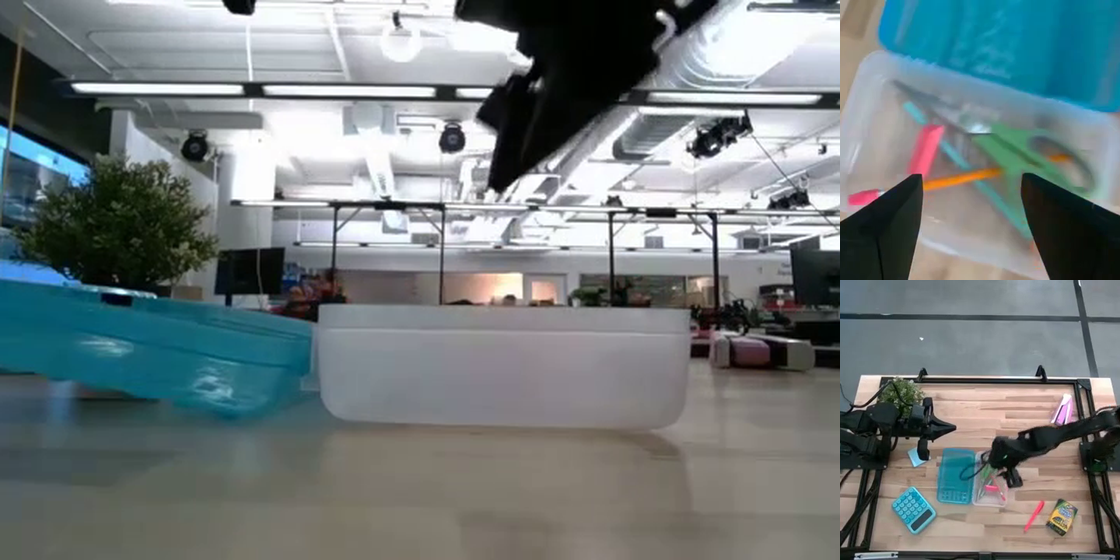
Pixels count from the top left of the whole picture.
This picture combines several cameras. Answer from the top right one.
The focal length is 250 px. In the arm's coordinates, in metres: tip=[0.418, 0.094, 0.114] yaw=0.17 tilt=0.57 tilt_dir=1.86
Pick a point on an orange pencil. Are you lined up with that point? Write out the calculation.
Orange pencil: at (963, 180)
Where the gripper would land: (973, 187)
Gap right in the picture ≈ -0.008 m
Gap up in the picture ≈ 0.005 m
Picture right, in the arm's axes = (cos(yaw), sin(yaw)) = (cos(0.17), sin(0.17)) = (0.986, 0.169)
Picture up, in the arm's axes = (-sin(yaw), cos(yaw)) = (-0.169, 0.986)
Move = gap right × picture right + gap up × picture up = -0.008 × (0.986, 0.169) + 0.005 × (-0.169, 0.986) = (-0.009, 0.004) m
Target = tip + move = (0.418, 0.094) + (-0.009, 0.004) = (0.409, 0.098) m
Distance to move = √((-0.009)² + 0.004²) = 0.010 m
Lined up (within 0.02 m)? 0.010 < 0.02, so yes
